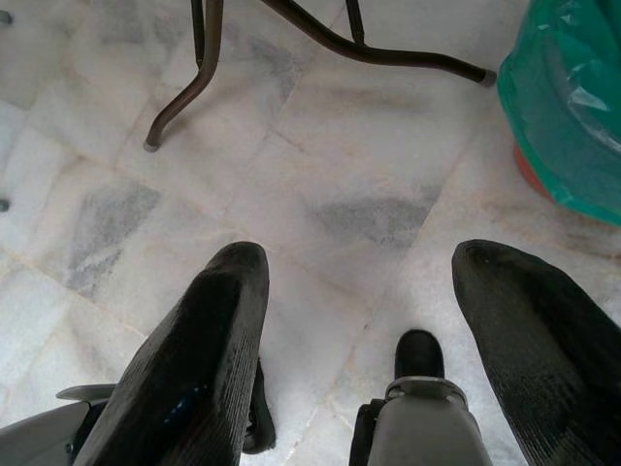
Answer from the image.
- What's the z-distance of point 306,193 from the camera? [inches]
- Approx. 27.1 inches.
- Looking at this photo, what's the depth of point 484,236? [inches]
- Approx. 24.0 inches.
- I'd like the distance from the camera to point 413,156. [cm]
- Approx. 65.3 centimeters.
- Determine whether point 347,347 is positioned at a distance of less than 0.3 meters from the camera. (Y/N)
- N.
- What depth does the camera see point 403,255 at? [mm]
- Approx. 631 millimeters.
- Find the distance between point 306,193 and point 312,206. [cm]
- Approx. 2.6 centimeters.
